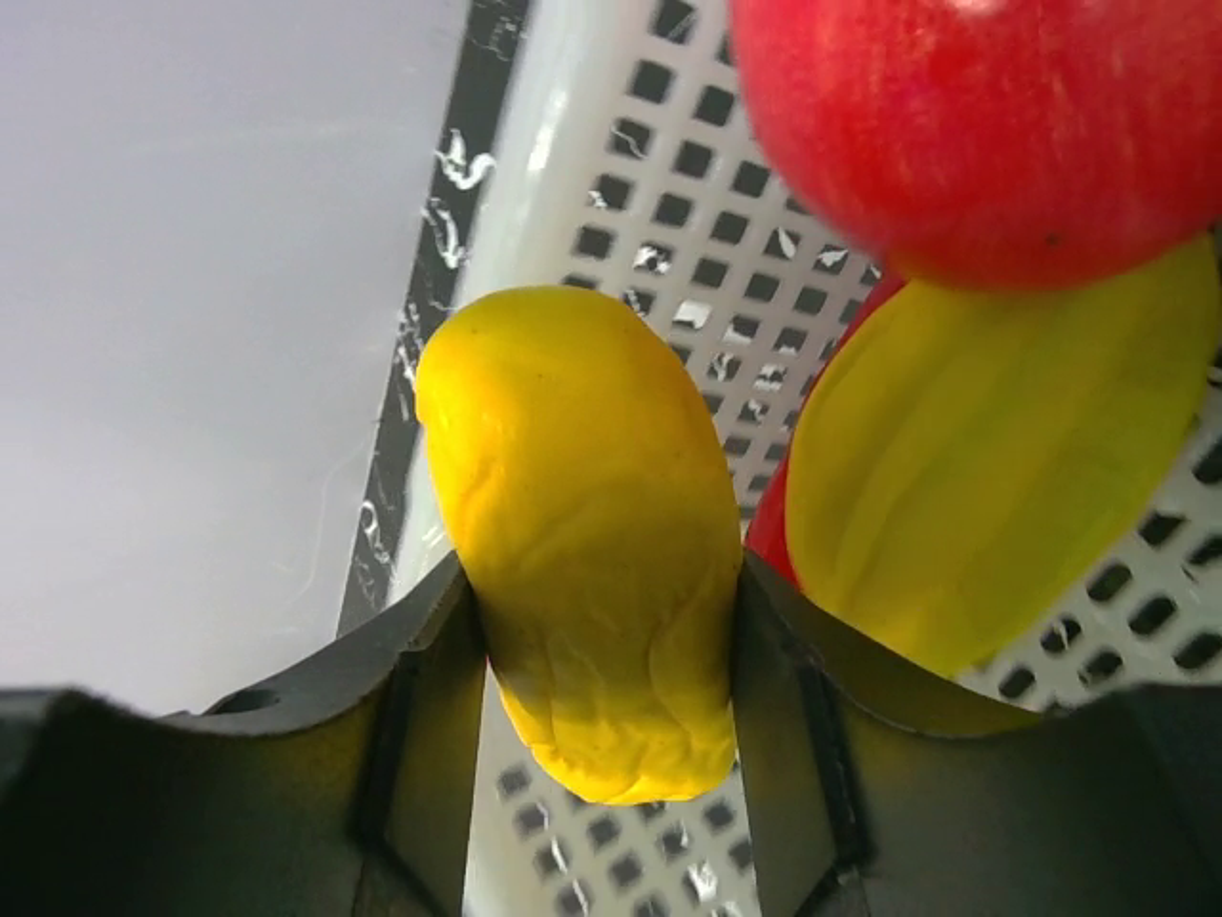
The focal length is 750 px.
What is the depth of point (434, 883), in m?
0.093
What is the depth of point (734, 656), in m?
0.134
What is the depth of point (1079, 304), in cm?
12.5
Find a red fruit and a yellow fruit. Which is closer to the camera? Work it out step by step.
Red fruit: pixel (1020, 144), depth ≈ 8.5 cm
Yellow fruit: pixel (583, 486), depth ≈ 10.7 cm
Depths: 8.5 < 10.7
Closer: red fruit
